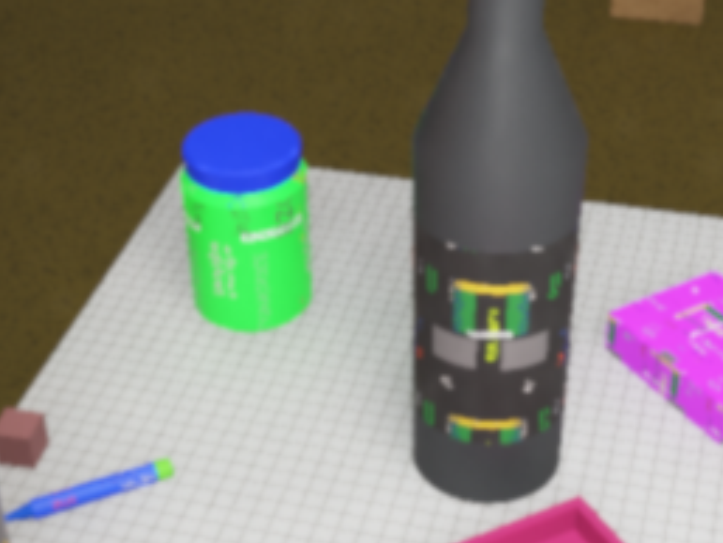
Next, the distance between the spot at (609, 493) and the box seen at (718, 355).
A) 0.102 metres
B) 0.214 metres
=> A
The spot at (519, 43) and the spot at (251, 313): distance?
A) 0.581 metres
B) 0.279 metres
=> B
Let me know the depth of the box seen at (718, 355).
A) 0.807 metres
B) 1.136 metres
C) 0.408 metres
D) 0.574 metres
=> A
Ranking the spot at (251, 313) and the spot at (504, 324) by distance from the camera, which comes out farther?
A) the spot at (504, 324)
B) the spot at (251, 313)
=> B
